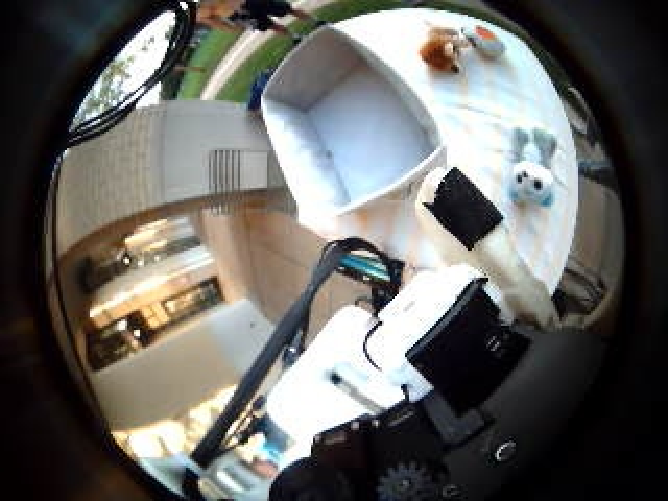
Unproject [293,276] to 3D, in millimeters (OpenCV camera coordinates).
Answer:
(-562, 414, 2119)

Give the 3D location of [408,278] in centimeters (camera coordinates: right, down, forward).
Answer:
(20.0, 8.7, 40.3)

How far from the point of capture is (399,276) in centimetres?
43.1

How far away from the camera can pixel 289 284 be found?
2264 millimetres

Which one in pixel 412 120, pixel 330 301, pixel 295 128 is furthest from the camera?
pixel 330 301

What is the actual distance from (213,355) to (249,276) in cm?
196.1

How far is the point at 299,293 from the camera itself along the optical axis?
2157mm

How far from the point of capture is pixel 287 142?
0.29m

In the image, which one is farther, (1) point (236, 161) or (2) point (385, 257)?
(1) point (236, 161)

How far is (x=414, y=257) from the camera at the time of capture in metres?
0.33

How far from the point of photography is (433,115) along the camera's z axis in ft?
0.38

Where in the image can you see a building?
(157,293)

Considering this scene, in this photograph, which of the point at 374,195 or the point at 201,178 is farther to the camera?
the point at 201,178

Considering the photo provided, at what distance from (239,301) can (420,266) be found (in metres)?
4.86

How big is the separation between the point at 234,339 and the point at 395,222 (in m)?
4.04

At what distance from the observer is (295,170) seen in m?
0.28

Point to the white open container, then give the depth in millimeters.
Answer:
(345, 115), 312 millimeters

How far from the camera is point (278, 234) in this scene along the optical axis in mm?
2040

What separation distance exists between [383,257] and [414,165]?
21.7 cm
